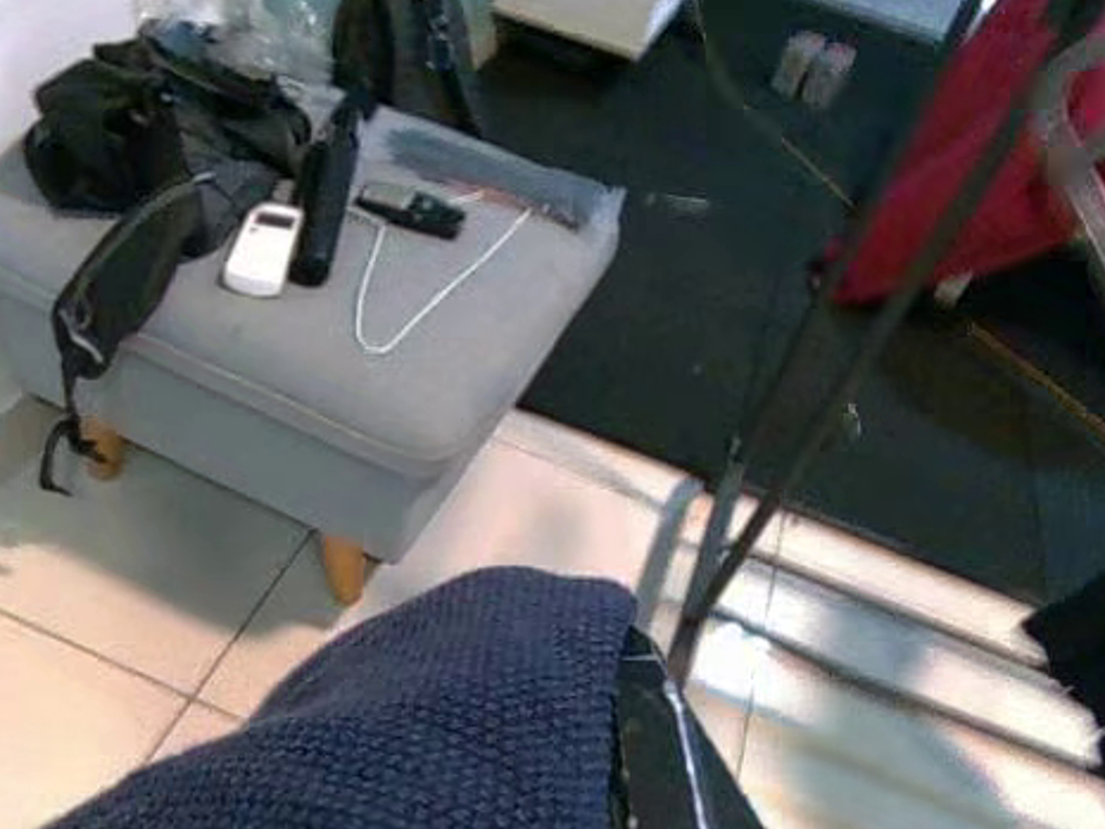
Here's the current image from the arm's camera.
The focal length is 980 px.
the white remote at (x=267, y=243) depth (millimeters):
923
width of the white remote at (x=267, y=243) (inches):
2.2
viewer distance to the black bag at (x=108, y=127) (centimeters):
87.4
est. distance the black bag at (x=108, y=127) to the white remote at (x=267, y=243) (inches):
6.6
